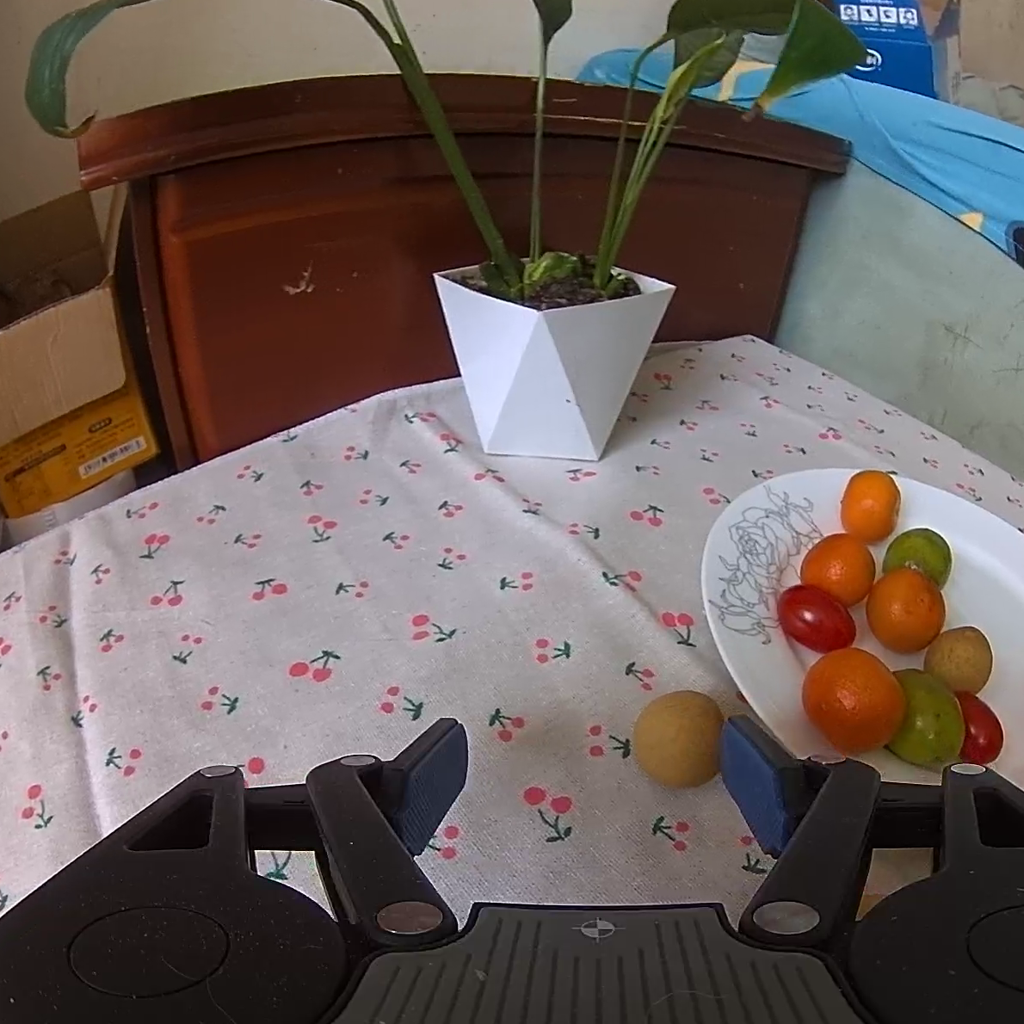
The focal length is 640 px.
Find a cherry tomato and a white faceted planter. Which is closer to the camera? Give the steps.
Cherry tomato: pixel (815, 619), depth ≈ 21.4 cm
White faceted planter: pixel (547, 379), depth ≈ 26.9 cm
Compare the depths: 21.4 < 26.9
Closer to the camera: cherry tomato
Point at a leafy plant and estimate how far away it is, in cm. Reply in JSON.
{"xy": [824, 48], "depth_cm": 10.5}
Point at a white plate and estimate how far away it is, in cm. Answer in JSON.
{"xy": [1007, 589], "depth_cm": 26.3}
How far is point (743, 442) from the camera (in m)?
0.35
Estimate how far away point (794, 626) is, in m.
0.22
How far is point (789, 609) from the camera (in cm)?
22.0
